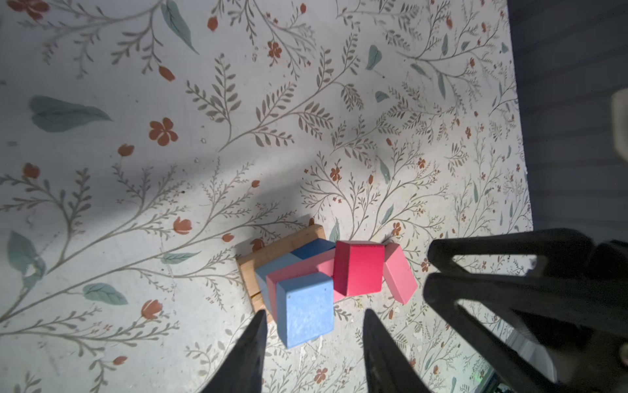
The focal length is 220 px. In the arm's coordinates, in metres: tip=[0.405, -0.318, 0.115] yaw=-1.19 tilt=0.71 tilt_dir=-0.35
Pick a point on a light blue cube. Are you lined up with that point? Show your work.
Light blue cube: pixel (306, 313)
Spot straight below the gripper: (289, 303)
Error right in the image ≈ 0.010 m
Error up in the image ≈ -0.007 m
Image right, in the arm's axes = (cos(yaw), sin(yaw)) = (cos(-1.19), sin(-1.19)) = (0.372, -0.928)
Image up, in the arm's axes = (-sin(yaw), cos(yaw)) = (0.928, 0.372)
Move = error right × image right + error up × image up = 0.010 × (0.372, -0.928) + (-0.007) × (0.928, 0.372) = (-0.003, -0.012) m
New position = tip + move = (0.405, -0.318) + (-0.003, -0.012) = (0.402, -0.330) m
Length of the move = √((-0.003)² + (-0.012)²) = 0.012 m
Lined up (within 0.02 m)? 0.012 < 0.02, so yes
